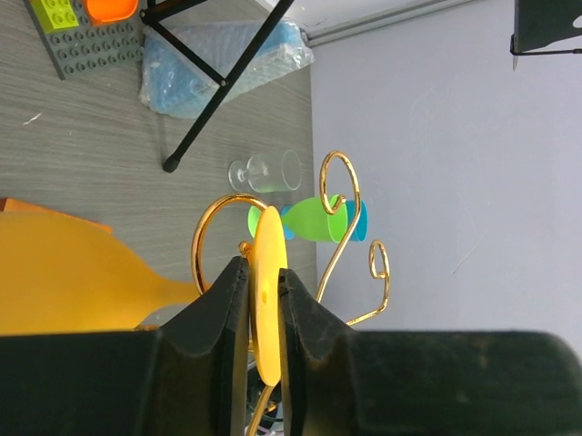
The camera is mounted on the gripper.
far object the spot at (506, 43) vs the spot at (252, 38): spot at (506, 43)
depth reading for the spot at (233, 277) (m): 0.12
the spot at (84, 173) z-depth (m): 0.45
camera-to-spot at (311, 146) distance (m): 0.99
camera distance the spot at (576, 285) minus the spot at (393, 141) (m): -0.16
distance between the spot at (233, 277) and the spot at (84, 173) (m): 0.41
